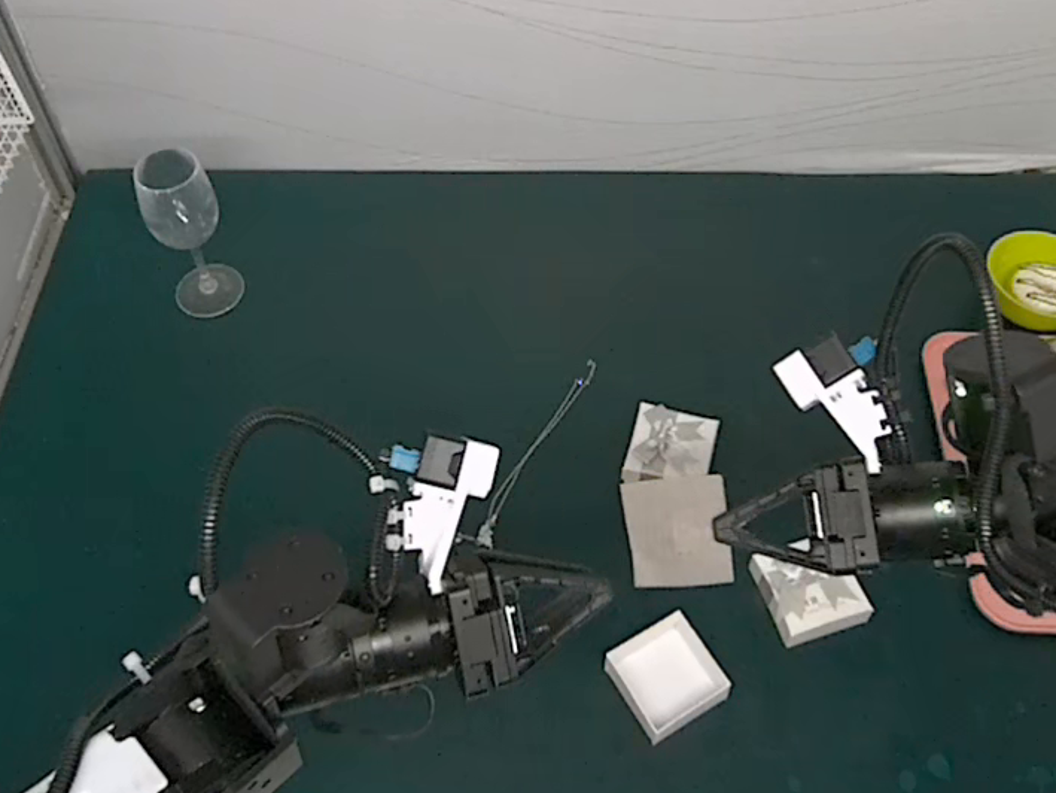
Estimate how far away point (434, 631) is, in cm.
62.9
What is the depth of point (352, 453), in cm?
65.4
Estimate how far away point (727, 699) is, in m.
0.859
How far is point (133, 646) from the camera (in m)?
0.621
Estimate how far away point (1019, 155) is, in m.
1.278
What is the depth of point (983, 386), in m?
0.597
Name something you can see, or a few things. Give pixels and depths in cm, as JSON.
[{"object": "silver chain necklace", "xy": [526, 458], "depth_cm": 101.2}, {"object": "clear wine glass", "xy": [175, 190], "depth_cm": 98.8}, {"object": "green bowl", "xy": [1040, 280], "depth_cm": 110.8}]
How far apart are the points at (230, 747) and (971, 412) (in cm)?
44.3
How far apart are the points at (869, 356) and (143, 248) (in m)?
0.687
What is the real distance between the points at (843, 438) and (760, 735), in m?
0.319
